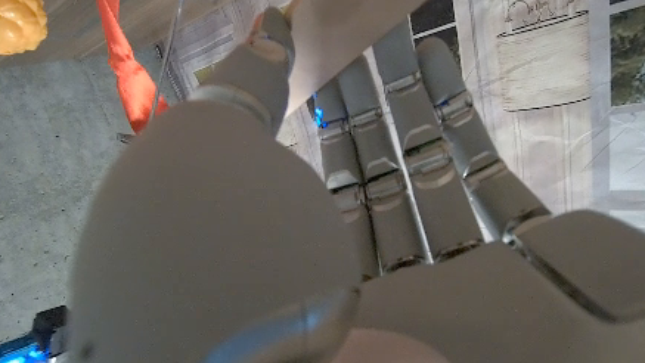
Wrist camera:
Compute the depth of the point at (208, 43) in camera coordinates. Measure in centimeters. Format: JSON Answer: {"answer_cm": 86.3}
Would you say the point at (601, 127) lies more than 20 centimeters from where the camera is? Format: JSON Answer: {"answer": true}
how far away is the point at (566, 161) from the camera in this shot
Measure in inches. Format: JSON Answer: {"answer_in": 19.5}
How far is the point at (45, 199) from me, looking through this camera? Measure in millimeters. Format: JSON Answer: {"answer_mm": 818}
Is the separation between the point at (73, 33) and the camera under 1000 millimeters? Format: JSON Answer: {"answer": true}
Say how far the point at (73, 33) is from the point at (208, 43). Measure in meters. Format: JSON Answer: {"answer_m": 0.283}
